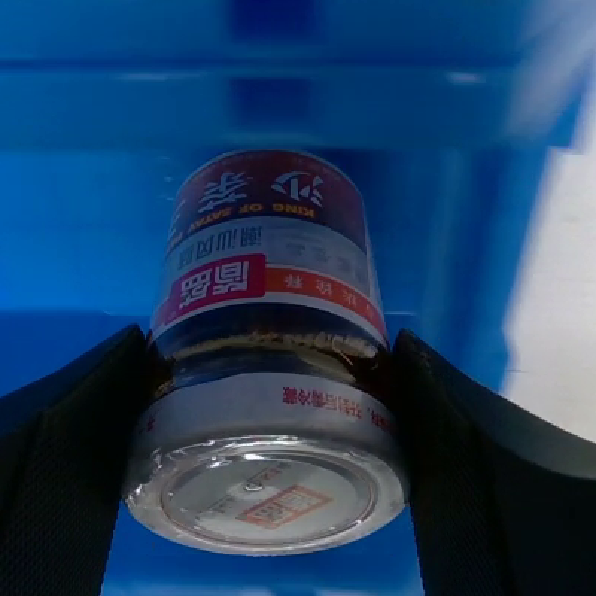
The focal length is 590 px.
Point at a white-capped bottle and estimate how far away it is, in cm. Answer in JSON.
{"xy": [265, 246], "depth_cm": 12.8}
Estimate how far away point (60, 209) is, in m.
0.212
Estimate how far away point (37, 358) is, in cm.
22.5
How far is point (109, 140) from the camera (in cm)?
7.8
